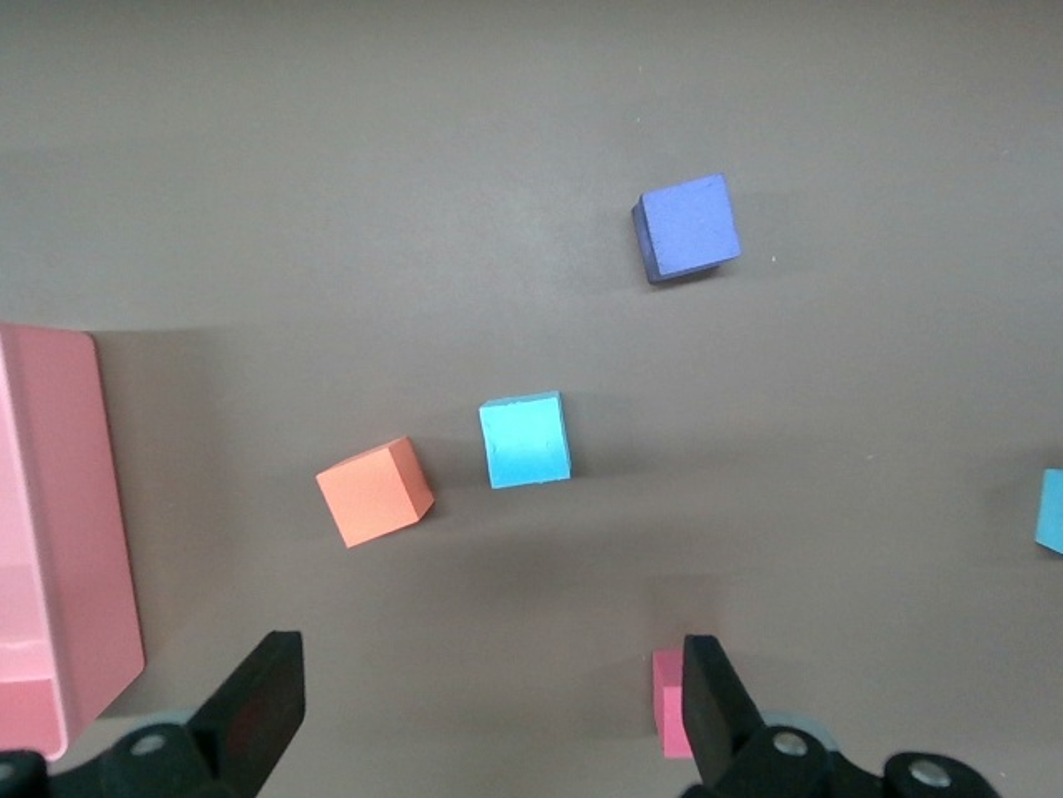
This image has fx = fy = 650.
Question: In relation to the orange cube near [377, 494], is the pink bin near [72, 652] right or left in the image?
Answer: left

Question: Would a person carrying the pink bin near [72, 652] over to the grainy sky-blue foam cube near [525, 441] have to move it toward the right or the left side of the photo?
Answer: right

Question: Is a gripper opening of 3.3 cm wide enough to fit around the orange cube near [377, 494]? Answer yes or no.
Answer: no

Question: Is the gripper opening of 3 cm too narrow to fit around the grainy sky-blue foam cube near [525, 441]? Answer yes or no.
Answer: yes

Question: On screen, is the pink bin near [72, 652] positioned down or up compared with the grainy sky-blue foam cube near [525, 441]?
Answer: down

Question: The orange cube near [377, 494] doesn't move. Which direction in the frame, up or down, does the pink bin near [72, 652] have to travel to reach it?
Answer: up

